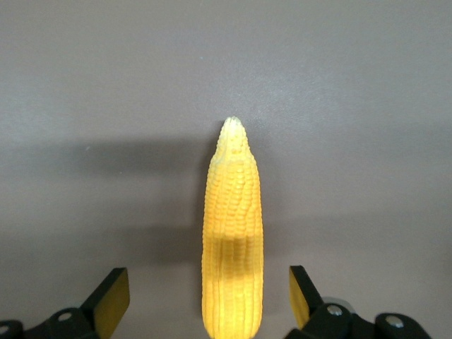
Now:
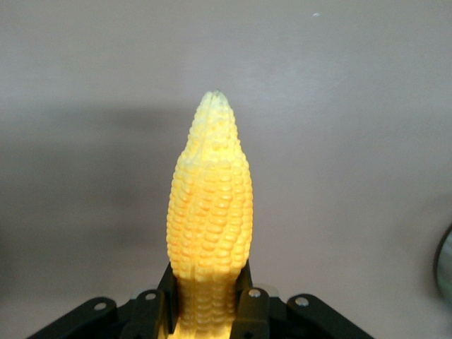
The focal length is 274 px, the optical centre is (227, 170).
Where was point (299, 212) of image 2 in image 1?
[274, 250]
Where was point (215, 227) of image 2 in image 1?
moved
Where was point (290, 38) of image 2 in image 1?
out of view
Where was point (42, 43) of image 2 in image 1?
out of view
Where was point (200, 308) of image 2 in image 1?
moved
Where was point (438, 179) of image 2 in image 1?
out of view
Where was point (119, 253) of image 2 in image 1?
out of view
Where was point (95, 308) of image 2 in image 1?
on the gripper
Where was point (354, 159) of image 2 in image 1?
[359, 154]
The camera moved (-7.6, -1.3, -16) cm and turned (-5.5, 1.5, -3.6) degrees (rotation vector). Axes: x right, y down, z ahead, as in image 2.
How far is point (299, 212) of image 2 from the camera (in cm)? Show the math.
Match in image 1: (274, 250)
Lens distortion: small
With the camera's turn undone = (274, 250) rotated by (5.5, -1.5, 3.6) degrees = (261, 224)
Disparity in x = 261 - 299 = -38 px
Pixels from centre = 261 - 227 = 34 px
Depth = (focal length * move right - pixels from centre * move ahead) / disparity = (274 * (-7.6) - 34 * (-16)) / (-38) = (-2082.4 - (-544)) / (-38) = -1538.4 / (-38) = 40.5 cm
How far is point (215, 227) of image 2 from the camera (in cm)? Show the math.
Match in image 1: it moved, so can't triangulate
Depth ~ 12.1 cm
